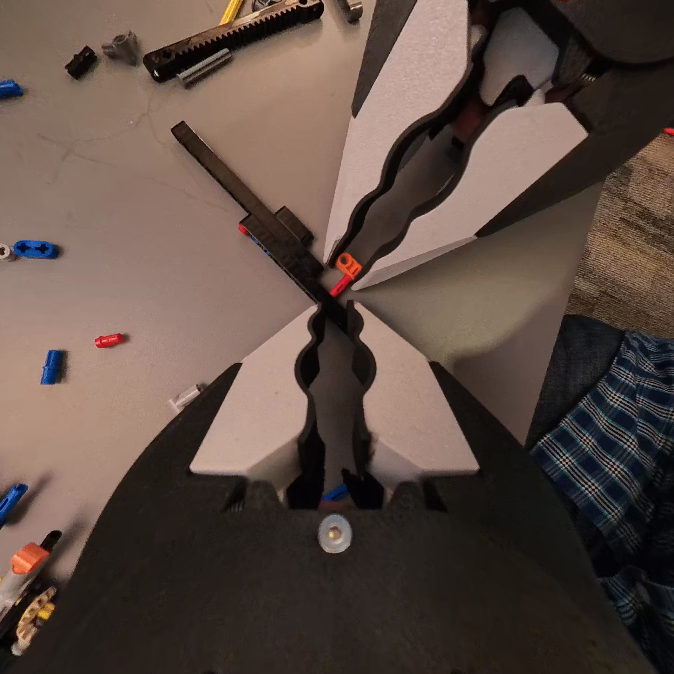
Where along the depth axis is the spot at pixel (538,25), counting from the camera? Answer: Looks like 3.4 inches.
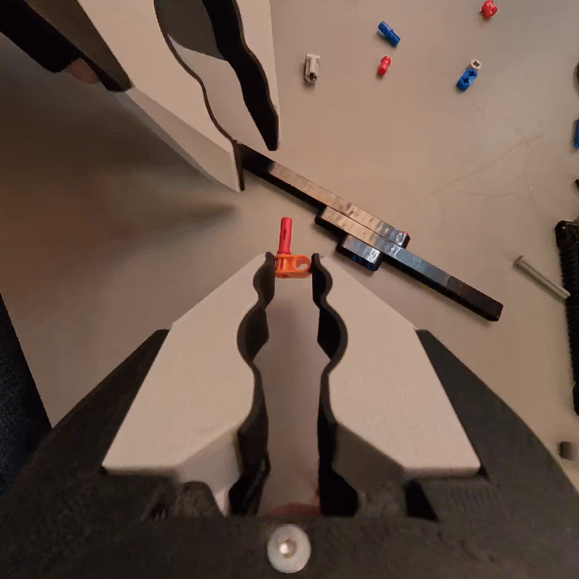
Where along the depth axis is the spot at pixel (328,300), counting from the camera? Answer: Looks like 4.2 inches.
